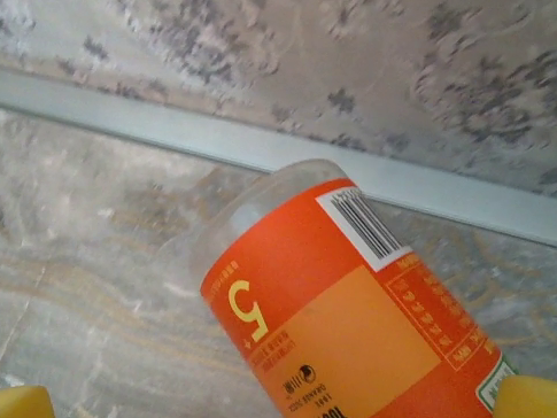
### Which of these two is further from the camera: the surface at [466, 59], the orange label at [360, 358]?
surface at [466, 59]

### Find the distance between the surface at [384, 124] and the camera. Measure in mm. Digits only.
185

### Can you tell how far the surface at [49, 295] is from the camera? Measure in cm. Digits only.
17.5

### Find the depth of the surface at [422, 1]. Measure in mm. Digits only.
131

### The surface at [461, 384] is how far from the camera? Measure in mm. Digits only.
97

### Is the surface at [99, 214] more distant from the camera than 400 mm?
No

